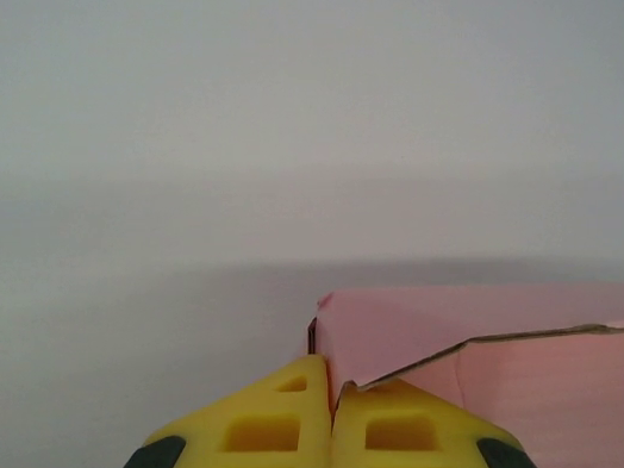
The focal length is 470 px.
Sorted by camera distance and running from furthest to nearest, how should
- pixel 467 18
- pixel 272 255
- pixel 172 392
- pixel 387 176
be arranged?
1. pixel 467 18
2. pixel 387 176
3. pixel 272 255
4. pixel 172 392

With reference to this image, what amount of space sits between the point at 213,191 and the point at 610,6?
376 mm

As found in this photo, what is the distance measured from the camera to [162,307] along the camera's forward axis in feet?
0.610

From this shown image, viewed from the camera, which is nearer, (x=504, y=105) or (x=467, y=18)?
(x=504, y=105)

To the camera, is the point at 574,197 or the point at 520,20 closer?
the point at 574,197

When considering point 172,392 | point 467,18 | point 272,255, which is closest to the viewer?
point 172,392

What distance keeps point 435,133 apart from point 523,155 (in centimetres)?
5.4

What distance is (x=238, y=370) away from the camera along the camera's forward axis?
179mm

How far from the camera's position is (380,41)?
0.963 ft

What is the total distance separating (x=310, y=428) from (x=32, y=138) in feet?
0.664

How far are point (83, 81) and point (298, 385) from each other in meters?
0.212

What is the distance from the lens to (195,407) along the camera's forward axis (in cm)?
17.0

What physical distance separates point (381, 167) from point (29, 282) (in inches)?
6.47

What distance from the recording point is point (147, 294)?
0.187 metres

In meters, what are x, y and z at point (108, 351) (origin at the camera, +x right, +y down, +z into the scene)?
(-0.074, 0.043, 0.175)

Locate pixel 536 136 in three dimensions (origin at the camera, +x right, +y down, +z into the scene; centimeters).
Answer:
(13.6, -5.9, 27.4)

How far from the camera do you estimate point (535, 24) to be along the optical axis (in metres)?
0.337

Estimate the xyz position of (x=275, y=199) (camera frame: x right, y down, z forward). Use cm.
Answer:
(-1.7, -1.6, 22.0)

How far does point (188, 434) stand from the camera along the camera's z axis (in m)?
0.071

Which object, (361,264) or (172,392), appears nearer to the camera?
(172,392)

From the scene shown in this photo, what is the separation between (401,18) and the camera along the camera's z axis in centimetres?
31.0

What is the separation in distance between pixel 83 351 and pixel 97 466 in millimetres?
39

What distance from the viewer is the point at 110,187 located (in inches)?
8.18
